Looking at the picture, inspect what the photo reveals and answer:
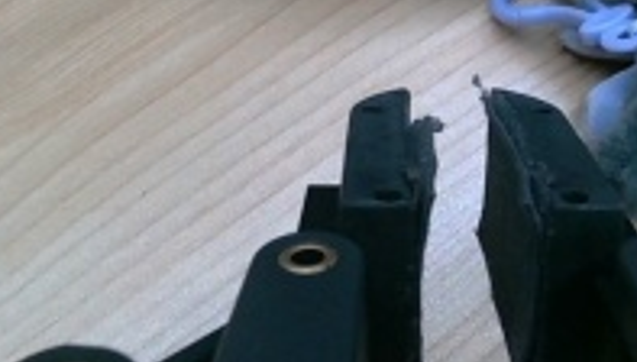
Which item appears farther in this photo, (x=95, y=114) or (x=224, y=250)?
(x=95, y=114)

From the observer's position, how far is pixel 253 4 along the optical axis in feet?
0.631

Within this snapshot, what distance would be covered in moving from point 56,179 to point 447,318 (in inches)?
3.78

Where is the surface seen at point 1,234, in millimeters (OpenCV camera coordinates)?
(-70, 11, 165)

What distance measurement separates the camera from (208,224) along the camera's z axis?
0.158 metres

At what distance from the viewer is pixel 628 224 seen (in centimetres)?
7.7

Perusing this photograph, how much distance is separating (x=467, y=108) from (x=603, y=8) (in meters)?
0.039

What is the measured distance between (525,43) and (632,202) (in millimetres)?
73

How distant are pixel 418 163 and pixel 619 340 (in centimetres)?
2.9

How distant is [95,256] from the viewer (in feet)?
0.521

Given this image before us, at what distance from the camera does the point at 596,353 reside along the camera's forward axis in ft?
0.259

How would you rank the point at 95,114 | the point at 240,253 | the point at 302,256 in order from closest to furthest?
the point at 302,256, the point at 240,253, the point at 95,114

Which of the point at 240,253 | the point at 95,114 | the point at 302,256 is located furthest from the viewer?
the point at 95,114

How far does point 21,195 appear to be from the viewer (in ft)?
0.559

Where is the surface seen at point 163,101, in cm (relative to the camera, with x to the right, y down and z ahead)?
(-3.8, -2.0, 17.9)

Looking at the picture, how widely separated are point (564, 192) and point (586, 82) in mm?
96

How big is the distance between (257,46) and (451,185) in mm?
65

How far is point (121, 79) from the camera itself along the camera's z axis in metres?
0.185

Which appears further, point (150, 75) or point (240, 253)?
point (150, 75)

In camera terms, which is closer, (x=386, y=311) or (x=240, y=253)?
(x=386, y=311)

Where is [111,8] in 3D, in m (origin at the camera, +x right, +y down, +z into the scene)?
(-0.058, -0.049, 0.200)

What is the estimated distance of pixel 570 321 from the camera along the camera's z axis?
7.9cm

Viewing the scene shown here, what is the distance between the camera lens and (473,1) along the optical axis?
0.596 feet
